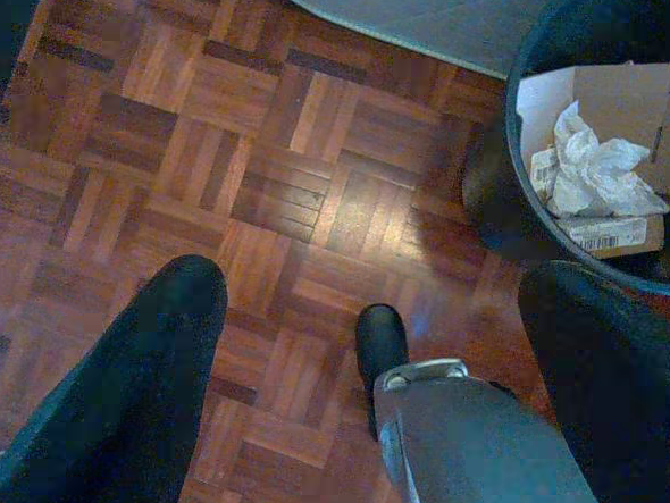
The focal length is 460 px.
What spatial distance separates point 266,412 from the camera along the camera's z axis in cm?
64.8

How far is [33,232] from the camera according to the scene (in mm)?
678

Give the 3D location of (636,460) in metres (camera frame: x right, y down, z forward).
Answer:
(0.044, 0.030, 0.065)

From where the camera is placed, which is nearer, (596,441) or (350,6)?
(596,441)

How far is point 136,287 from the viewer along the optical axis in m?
0.67

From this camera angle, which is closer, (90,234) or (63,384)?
(63,384)

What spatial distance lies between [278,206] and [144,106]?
0.25 m

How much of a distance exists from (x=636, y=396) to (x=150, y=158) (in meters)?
0.70

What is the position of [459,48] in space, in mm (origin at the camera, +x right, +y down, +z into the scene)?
(169, -277, 623)

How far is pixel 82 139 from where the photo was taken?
0.68m

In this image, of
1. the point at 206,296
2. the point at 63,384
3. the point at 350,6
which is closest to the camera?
the point at 63,384

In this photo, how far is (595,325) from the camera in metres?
0.08

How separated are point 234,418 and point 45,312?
1.035 ft

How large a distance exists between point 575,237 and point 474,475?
0.40 meters

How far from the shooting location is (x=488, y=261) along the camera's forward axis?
646 mm

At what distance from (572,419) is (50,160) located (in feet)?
2.54

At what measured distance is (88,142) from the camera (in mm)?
681

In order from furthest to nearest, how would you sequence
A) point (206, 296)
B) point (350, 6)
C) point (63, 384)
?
point (350, 6) > point (206, 296) > point (63, 384)

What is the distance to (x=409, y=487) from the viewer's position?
24.5 cm

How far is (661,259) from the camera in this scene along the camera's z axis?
48.8 cm

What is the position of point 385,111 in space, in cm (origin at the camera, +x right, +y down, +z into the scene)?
(7.3, -20.1, 66.4)

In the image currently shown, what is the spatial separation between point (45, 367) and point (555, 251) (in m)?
0.69
